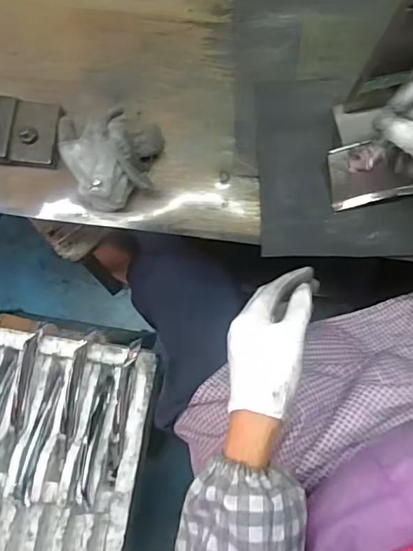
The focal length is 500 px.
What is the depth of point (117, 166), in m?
0.440
